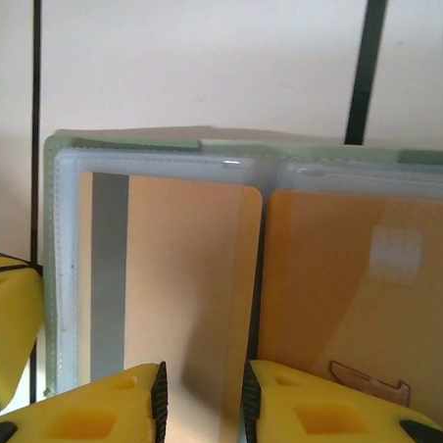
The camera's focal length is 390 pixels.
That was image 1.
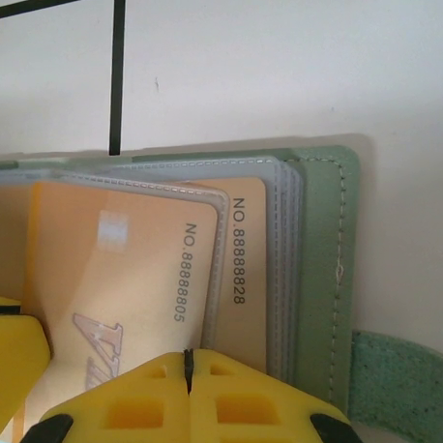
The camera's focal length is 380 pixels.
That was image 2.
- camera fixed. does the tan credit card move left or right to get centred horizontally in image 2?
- right
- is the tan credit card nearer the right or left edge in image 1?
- right
